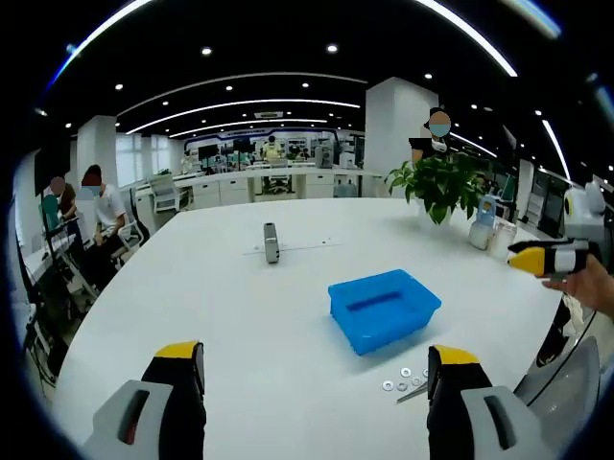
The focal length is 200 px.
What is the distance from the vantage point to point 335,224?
2.446ft

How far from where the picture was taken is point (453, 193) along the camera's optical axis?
555 mm

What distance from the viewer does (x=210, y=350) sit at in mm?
257

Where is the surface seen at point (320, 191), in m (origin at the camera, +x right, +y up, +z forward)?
(0.061, 0.739, 2.651)

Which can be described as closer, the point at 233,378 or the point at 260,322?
the point at 233,378

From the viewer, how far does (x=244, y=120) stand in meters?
4.399

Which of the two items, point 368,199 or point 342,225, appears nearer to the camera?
point 342,225

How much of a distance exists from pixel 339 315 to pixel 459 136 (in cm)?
548.8

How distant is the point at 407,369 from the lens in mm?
232

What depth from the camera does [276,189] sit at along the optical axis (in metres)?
4.653

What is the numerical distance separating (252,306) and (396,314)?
271mm

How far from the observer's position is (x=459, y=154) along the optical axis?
0.532 m

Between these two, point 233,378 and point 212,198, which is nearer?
point 233,378

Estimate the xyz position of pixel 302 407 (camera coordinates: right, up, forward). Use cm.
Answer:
(-1.7, -20.2, 19.0)

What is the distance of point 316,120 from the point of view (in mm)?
4733

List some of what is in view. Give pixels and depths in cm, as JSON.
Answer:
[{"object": "container", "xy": [385, 307], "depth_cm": 35.5}]

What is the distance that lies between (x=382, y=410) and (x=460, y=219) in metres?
1.041

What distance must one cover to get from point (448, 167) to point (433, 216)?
195mm
